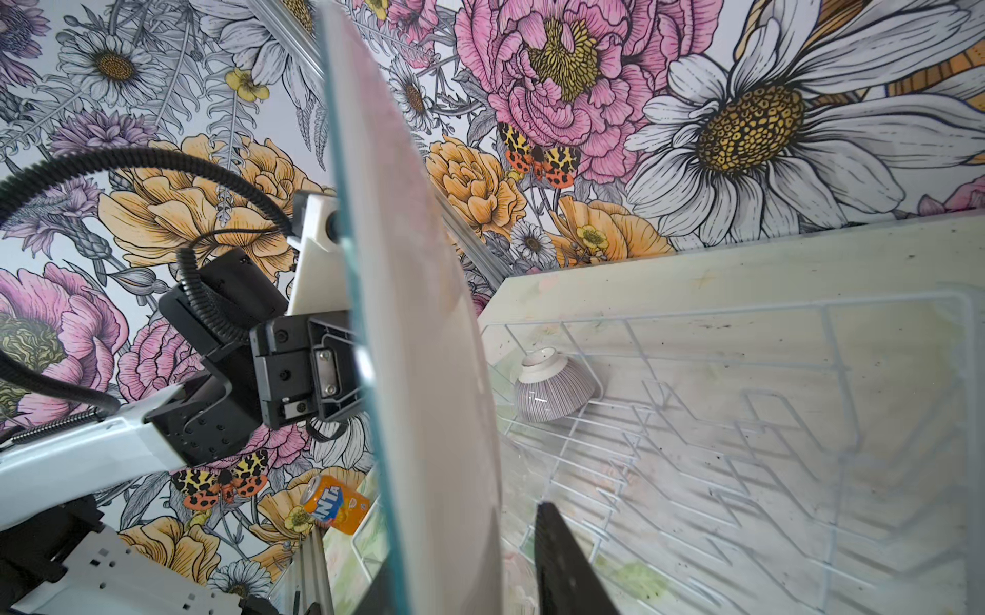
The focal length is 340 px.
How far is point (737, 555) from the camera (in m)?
0.262
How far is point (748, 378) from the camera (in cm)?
33.7
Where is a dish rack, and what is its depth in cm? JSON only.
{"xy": [761, 477], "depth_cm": 28.2}
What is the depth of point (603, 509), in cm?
35.4
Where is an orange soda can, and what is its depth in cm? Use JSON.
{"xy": [333, 503], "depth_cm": 60.4}
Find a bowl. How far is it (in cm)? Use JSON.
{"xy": [555, 385], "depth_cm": 42.1}
